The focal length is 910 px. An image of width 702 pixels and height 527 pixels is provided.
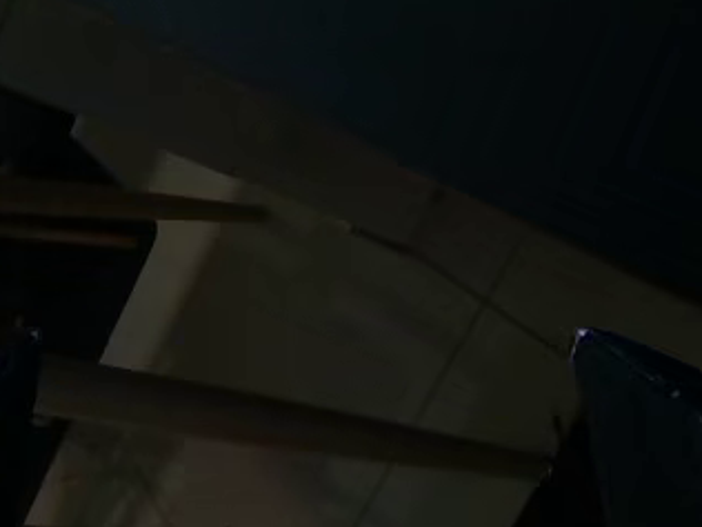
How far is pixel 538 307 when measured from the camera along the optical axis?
3.393ft

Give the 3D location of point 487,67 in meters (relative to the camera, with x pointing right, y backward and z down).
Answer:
(0.059, -0.410, -0.086)

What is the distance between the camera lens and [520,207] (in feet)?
1.48

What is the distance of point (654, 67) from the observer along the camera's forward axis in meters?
0.46

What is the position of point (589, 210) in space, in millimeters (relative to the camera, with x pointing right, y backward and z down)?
(120, -477, -27)

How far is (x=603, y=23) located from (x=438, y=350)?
737 mm

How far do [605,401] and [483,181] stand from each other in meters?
0.33

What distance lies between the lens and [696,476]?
87 millimetres

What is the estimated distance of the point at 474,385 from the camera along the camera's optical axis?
1073 mm

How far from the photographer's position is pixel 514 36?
410mm

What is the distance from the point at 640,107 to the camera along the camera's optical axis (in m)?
0.47

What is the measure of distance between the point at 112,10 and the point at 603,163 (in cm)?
26.6

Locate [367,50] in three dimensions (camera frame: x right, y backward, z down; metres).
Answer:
(0.006, -0.373, -0.087)

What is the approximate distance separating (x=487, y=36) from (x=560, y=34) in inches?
1.65

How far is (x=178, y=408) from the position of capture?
79.7 centimetres

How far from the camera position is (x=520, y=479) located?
97.6 centimetres
